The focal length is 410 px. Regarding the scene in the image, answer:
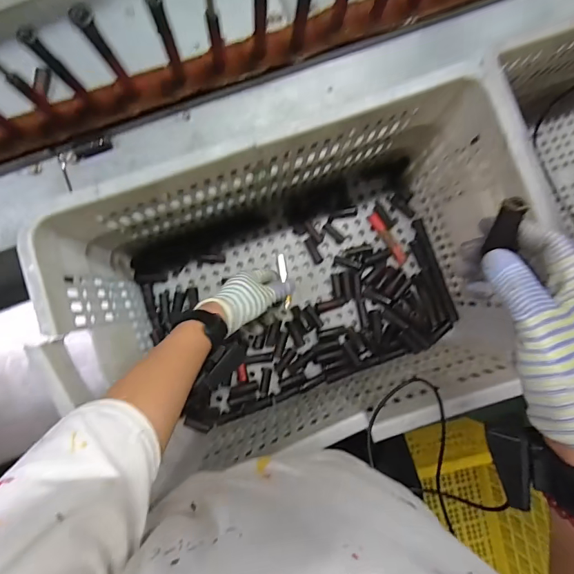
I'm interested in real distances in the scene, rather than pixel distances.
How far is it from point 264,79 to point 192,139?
0.119m

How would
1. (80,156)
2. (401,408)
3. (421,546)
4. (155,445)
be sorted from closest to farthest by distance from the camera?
(421,546)
(155,445)
(401,408)
(80,156)

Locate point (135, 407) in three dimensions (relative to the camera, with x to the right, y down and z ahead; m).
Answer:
(-0.128, 0.102, 0.343)

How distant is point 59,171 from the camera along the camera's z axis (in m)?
0.513

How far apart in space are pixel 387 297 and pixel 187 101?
1.396 ft

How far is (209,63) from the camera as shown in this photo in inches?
19.31

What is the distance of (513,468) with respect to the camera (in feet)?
1.018

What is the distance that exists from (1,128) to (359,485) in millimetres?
534

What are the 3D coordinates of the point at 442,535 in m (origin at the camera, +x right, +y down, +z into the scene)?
(0.105, 0.167, 0.274)

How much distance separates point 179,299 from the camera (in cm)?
67.6

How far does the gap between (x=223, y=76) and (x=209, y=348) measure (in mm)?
330

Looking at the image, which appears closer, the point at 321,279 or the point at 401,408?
the point at 401,408

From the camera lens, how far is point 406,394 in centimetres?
48.8

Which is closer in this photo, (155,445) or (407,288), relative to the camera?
(155,445)

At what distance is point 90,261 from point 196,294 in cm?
18.6

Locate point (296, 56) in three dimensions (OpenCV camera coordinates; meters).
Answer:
(0.012, -0.289, 0.511)

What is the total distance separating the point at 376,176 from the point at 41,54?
488 millimetres

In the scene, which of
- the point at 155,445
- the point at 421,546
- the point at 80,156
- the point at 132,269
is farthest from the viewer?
the point at 132,269

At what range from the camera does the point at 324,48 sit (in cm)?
51.5

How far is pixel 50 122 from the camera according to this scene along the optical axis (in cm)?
47.8

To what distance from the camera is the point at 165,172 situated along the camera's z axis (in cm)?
42.6

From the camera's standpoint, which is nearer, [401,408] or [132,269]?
[401,408]

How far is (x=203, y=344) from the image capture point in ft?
1.469
